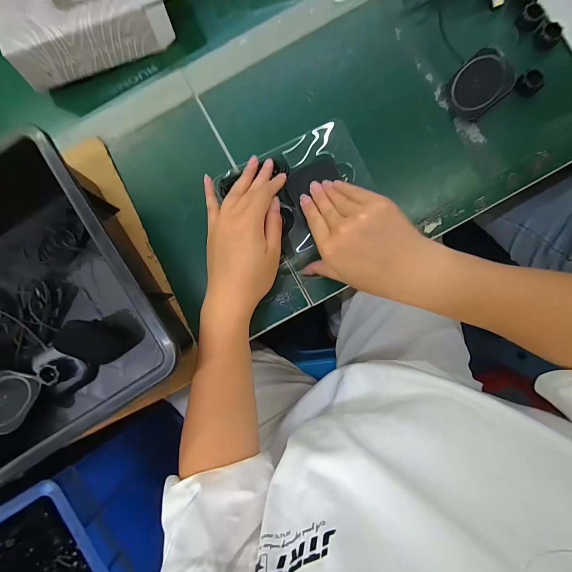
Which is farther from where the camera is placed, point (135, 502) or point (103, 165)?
point (135, 502)

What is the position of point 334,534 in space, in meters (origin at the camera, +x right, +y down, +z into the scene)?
(0.034, 0.177, 0.213)

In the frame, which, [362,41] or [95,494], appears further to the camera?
[95,494]

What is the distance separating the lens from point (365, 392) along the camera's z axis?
37.4 centimetres

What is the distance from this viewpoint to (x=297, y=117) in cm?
37.4

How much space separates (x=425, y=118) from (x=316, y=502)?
16.69 inches

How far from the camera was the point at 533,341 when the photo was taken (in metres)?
0.282

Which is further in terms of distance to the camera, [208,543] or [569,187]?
[569,187]

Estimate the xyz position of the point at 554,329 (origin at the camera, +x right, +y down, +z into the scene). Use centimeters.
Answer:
(24.6, 4.0, 27.4)

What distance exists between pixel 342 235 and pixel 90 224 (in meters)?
0.228

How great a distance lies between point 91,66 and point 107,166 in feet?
0.422

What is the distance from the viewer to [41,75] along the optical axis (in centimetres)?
36.3

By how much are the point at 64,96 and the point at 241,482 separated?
0.524 metres

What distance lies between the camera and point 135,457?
52.1 cm

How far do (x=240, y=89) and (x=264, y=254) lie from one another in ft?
0.782

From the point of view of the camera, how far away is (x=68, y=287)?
1.213ft

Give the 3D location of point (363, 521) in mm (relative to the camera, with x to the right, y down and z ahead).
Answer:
(55, 168, 213)

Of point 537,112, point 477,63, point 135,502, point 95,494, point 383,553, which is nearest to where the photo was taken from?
point 383,553

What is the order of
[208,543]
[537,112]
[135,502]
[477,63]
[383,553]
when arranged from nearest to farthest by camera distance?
1. [383,553]
2. [208,543]
3. [477,63]
4. [537,112]
5. [135,502]

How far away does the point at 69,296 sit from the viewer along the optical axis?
37.0 cm

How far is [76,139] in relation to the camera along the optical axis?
14.70 inches

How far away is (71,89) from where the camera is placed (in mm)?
399

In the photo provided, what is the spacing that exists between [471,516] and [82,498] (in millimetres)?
478
